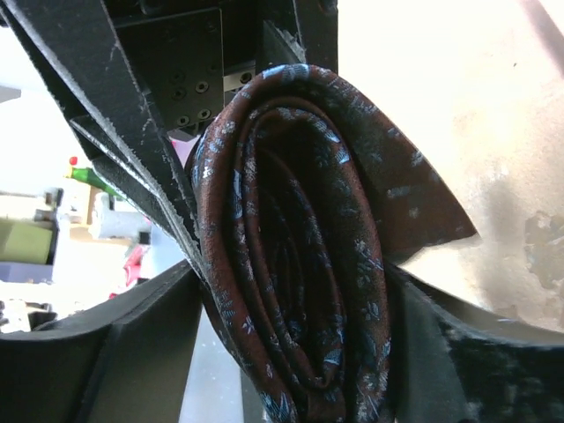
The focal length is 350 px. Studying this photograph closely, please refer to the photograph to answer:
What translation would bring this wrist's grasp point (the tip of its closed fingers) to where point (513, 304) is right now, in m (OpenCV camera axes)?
(0.119, 0.028, 0.030)

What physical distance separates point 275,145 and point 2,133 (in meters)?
2.656

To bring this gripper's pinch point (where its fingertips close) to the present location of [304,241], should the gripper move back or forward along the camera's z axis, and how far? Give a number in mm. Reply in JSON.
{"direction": "back", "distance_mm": 40}

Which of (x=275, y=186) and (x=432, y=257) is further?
(x=432, y=257)

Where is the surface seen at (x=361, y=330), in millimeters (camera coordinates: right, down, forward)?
(21, 33, 100)

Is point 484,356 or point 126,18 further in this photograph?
point 126,18

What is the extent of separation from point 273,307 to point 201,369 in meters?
0.035

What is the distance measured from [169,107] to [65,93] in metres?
0.041

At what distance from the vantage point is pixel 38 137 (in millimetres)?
2142

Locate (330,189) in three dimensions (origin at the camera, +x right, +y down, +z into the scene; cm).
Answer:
(1.2, -0.8, 9.8)

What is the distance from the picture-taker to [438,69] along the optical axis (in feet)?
0.778

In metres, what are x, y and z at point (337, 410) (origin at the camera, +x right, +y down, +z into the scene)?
(0.014, 0.056, 0.099)

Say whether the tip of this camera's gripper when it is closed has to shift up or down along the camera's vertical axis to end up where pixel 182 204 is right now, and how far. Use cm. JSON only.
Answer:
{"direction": "up", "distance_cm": 2.2}

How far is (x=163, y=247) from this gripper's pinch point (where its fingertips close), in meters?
0.605

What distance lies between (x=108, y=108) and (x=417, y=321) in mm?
93

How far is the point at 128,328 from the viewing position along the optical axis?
7.2cm

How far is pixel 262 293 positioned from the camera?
0.087 meters

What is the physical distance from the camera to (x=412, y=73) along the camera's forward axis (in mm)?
255

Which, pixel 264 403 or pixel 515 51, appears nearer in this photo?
pixel 264 403

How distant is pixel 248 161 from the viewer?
0.272 ft

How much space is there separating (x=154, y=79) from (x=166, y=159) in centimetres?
5.4

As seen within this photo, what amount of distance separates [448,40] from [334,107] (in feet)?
0.649

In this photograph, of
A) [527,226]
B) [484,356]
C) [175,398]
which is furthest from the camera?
[527,226]

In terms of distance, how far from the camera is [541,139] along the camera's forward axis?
0.590 feet

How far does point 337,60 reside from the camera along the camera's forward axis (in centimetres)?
11.2

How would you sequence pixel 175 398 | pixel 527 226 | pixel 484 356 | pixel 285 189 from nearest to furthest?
pixel 484 356 → pixel 175 398 → pixel 285 189 → pixel 527 226

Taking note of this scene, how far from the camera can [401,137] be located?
0.295ft
